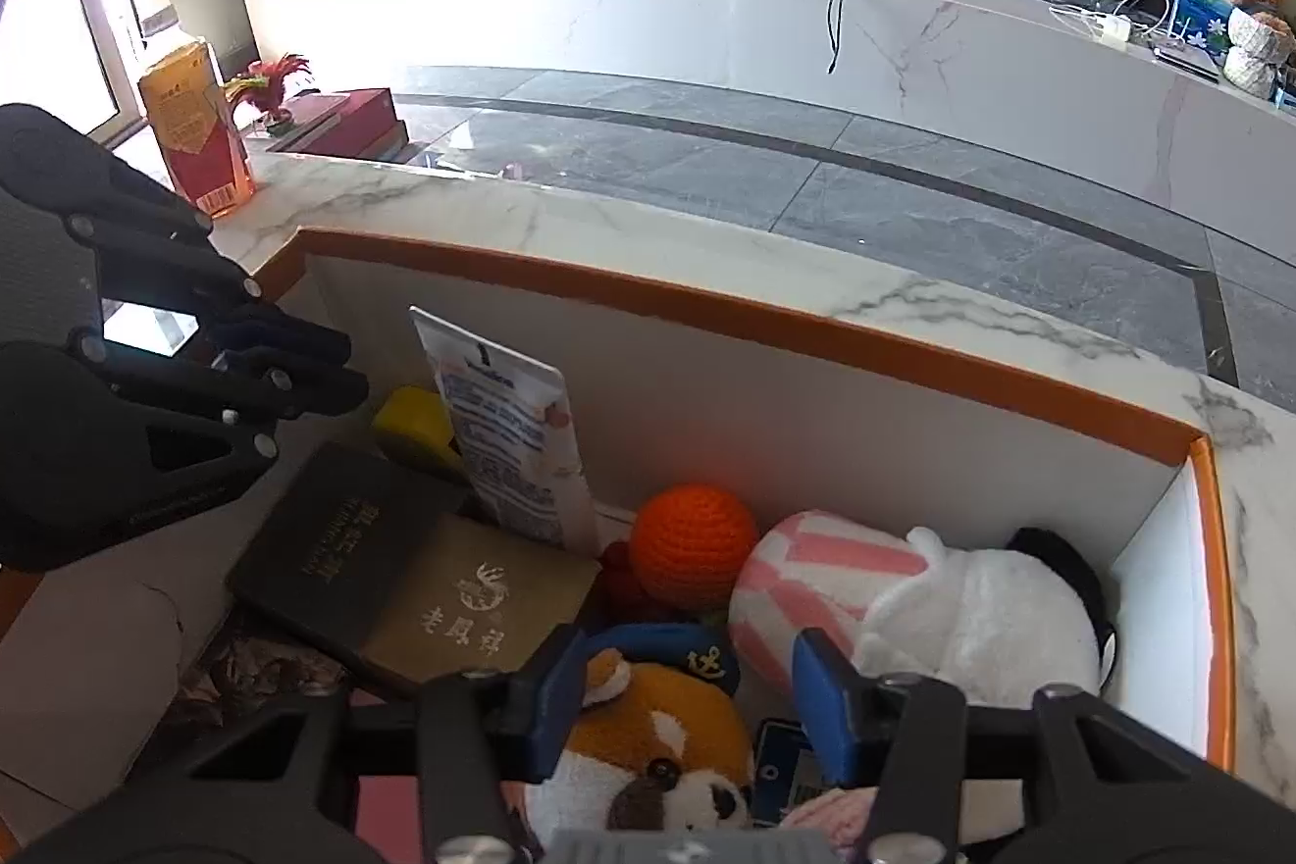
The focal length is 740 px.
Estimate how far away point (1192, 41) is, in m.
1.117
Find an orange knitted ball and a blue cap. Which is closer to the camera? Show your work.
Orange knitted ball: at (694, 539), depth ≈ 22.9 cm
Blue cap: at (669, 646), depth ≈ 19.9 cm
Compare the depths: 19.9 < 22.9
Answer: blue cap
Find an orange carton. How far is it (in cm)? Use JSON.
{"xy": [199, 122], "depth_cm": 41.8}
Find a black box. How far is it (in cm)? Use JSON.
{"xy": [332, 533], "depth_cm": 24.4}
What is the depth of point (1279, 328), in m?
1.022
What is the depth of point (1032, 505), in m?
0.198
